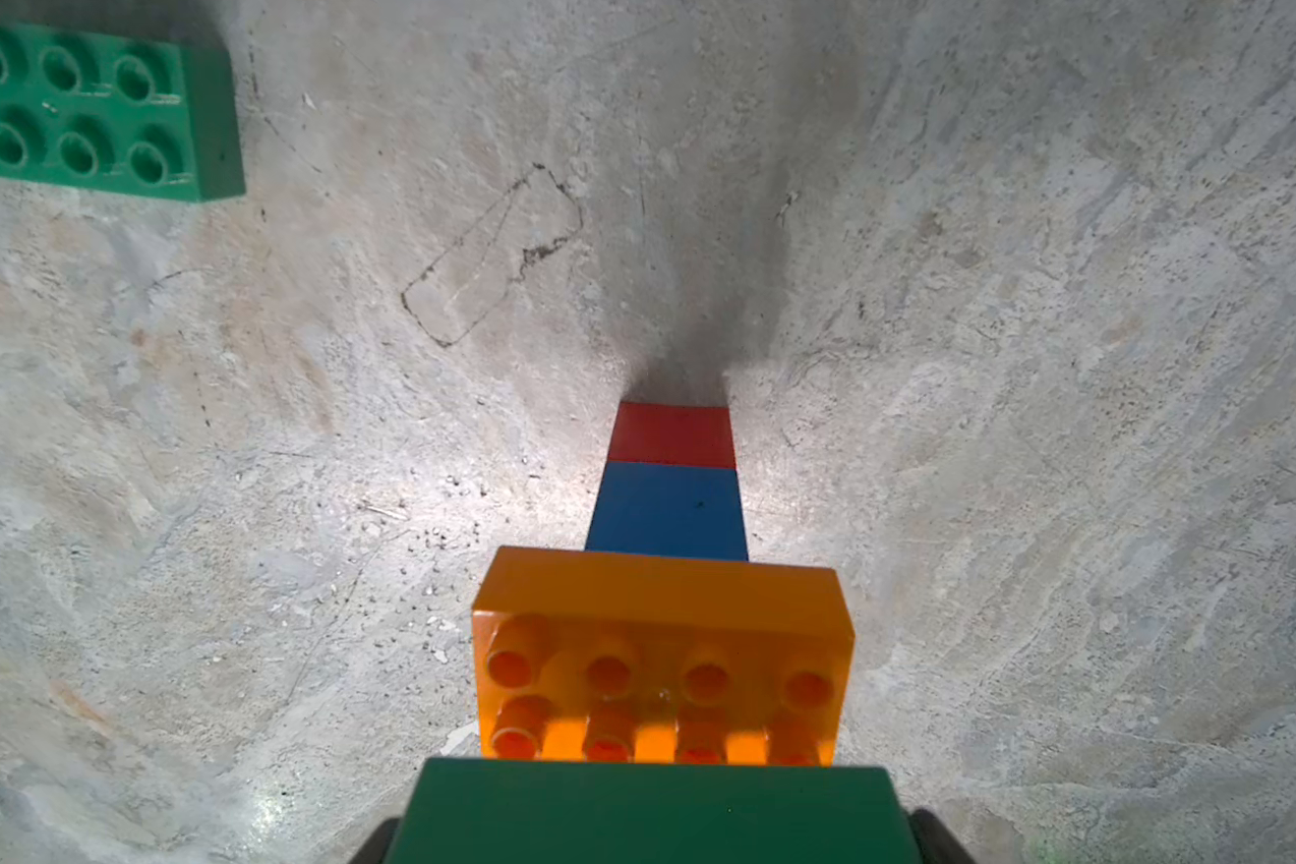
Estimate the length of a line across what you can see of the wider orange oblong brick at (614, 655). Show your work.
True span ≈ 6.3 cm
Edges: (474, 651), (848, 664)
Span in pixels = √((848 - 474)² + (664 - 651)²) = 374 px
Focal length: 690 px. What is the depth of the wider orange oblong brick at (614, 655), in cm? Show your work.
Depth = focal length × true span / span in pixels = 690 × 6.3 / 374 = 11.6 cm
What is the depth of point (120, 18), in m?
0.167
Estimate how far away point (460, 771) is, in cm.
8.9
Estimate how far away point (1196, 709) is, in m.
0.236
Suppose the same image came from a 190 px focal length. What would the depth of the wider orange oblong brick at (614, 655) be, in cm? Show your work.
Depth = focal length × true span / span in pixels = 190 × 6.3 / 374 = 3.2 cm
